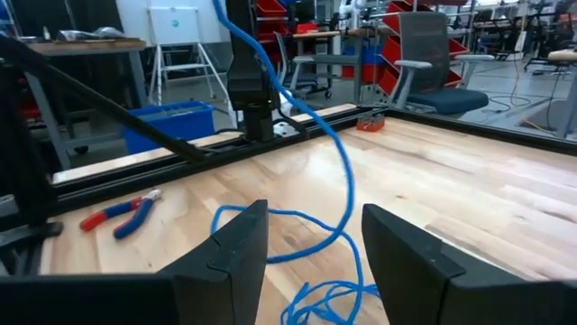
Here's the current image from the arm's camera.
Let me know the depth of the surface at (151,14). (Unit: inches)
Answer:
153
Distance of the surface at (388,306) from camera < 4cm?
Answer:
no
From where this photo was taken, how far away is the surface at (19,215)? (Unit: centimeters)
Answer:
37
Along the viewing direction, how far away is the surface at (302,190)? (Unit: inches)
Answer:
17
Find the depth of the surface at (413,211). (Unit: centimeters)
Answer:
36
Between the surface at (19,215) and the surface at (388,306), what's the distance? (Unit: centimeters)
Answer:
47
